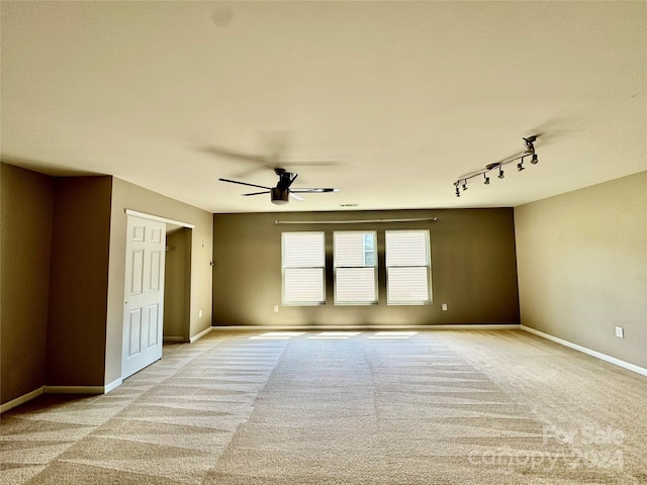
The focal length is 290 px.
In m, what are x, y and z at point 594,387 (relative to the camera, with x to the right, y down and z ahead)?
(2.91, 1.56, 3.12)

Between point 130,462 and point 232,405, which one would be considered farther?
point 232,405

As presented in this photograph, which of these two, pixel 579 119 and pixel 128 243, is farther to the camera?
pixel 128 243

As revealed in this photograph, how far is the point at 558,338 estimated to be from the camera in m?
4.79

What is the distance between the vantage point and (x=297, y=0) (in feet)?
3.66

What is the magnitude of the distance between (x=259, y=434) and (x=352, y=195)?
10.9ft

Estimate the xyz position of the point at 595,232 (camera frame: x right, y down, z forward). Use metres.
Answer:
(3.80, -0.13, 4.05)

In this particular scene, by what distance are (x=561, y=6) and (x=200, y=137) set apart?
2283 millimetres

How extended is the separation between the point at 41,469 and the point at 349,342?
12.5 feet

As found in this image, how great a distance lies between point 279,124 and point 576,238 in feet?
15.6

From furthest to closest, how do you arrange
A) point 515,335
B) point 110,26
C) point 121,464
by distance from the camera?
point 515,335
point 121,464
point 110,26

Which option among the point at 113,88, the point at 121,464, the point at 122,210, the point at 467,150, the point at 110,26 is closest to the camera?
the point at 110,26

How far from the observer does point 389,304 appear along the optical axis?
594cm

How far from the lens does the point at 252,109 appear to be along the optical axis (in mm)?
1898

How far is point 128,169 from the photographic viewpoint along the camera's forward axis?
3.12 metres

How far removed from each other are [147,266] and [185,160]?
196 centimetres

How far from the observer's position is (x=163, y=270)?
4.44 metres

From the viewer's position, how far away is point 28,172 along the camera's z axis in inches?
120

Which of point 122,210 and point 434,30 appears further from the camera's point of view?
point 122,210

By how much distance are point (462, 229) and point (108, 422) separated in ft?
19.9

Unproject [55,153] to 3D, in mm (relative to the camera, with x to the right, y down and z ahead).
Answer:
(-2398, -799, 2598)

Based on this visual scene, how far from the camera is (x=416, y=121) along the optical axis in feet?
6.88

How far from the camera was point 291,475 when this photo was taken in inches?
75.0
